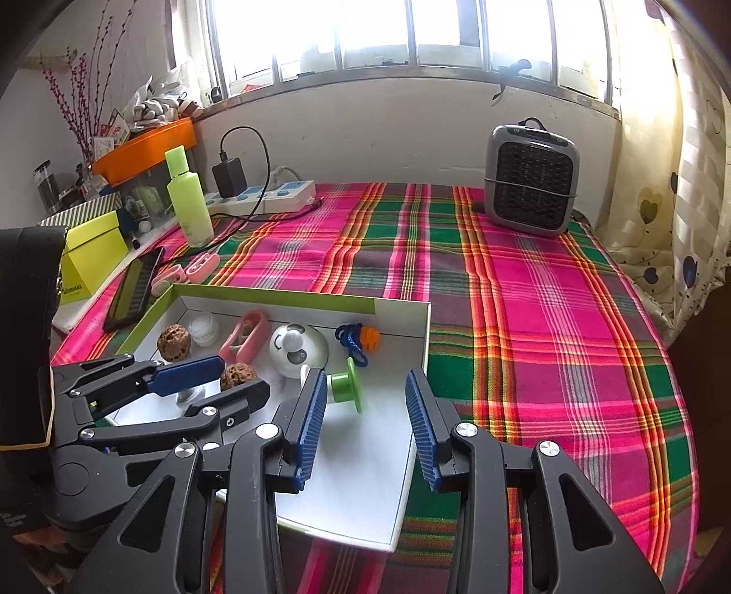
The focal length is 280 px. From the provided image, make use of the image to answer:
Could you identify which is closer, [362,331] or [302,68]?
[362,331]

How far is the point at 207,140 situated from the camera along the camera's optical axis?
51.9 cm

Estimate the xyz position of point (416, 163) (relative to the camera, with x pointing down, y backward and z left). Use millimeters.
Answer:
(-278, -491, -104)

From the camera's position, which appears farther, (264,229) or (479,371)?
(264,229)

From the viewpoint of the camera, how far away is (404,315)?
190 mm

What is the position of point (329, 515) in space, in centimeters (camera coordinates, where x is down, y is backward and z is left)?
(11.1, -11.9, 1.8)

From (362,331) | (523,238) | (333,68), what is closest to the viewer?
(362,331)

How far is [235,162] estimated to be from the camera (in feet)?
1.349

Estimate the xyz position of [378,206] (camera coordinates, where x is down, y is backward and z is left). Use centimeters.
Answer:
(-14.3, -38.5, -2.2)

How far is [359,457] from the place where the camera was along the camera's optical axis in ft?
0.471

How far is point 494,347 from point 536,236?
0.208 metres

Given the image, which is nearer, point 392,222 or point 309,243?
point 309,243

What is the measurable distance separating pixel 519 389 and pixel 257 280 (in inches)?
10.11

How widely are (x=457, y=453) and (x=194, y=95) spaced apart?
0.750 metres

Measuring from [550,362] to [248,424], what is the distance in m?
0.218

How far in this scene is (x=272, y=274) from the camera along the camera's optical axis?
282mm

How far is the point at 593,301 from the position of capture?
21.0 cm

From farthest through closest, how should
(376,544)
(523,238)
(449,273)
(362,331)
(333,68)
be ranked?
(333,68) → (523,238) → (449,273) → (362,331) → (376,544)

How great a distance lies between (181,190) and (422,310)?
1.161 ft

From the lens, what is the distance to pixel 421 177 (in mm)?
509

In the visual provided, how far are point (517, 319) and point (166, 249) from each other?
500 mm

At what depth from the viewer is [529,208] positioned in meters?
0.278

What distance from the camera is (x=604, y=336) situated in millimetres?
179
